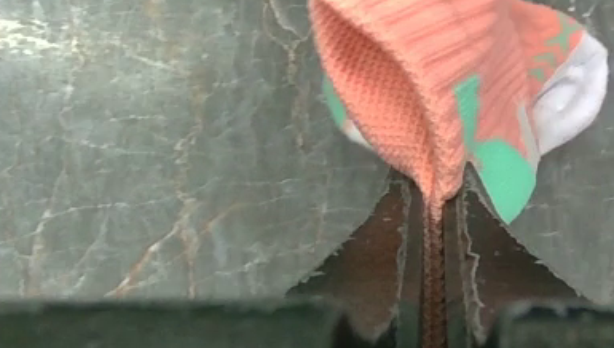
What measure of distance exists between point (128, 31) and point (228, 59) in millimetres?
46

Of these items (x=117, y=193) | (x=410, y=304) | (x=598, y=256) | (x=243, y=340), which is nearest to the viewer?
(x=243, y=340)

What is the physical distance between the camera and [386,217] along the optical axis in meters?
0.109

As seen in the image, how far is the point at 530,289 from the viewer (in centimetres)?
7.8

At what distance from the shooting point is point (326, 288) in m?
0.084

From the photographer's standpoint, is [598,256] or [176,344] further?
[598,256]

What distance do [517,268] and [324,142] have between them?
0.850 ft

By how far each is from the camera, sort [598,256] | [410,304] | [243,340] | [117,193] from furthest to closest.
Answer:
[598,256]
[117,193]
[410,304]
[243,340]

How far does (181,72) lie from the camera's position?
1.105 ft

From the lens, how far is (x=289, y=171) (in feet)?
1.110

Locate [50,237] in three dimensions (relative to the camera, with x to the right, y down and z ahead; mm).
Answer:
(-105, 25, 320)

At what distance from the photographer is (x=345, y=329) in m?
0.040

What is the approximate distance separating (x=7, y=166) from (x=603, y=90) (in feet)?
0.902

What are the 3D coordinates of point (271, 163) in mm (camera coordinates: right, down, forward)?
(-15, -5, 338)

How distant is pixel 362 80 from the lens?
0.123 metres

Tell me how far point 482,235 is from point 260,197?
24.1 centimetres

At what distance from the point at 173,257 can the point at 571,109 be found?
0.650ft

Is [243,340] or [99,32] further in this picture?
[99,32]

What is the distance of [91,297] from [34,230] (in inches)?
1.45

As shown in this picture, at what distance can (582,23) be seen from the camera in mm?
376

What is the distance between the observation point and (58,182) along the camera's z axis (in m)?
0.323

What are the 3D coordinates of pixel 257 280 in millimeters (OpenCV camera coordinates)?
(-20, 47, 330)
